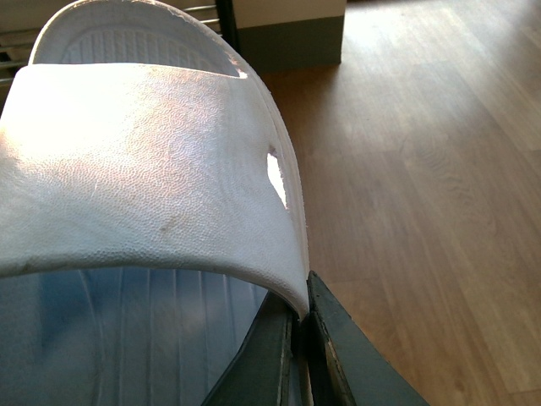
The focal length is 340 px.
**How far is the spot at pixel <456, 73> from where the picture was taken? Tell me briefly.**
Roughly 847 mm.

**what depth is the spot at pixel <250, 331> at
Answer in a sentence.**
Its depth is about 72 mm.

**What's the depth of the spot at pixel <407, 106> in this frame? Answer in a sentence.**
I'd estimate 777 mm.

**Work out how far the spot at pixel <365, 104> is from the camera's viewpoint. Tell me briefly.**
Estimated at 790 mm.

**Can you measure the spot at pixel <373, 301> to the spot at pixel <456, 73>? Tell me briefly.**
Approximately 667 mm.

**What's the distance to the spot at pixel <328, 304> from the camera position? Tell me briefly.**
Looks like 80 mm.

